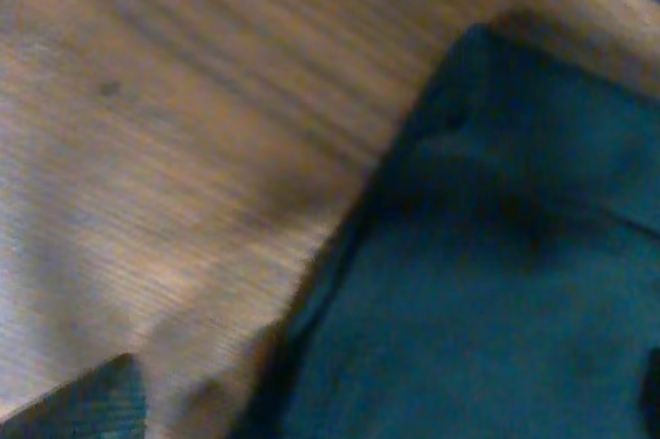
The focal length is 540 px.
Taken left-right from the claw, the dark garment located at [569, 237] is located 3.8 centimetres right.
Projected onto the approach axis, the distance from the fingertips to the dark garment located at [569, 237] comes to 2.9 centimetres.
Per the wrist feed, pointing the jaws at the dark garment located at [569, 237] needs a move up.
